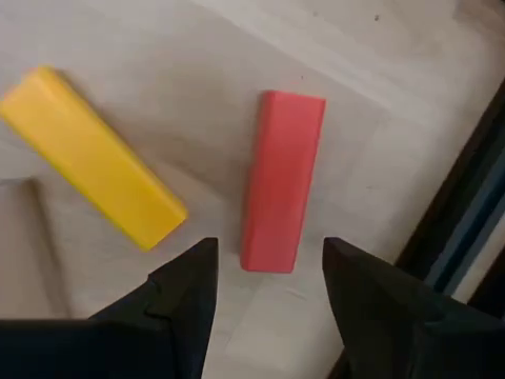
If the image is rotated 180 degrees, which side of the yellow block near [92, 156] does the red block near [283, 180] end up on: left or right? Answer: left
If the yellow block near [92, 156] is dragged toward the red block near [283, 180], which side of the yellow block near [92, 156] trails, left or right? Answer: left
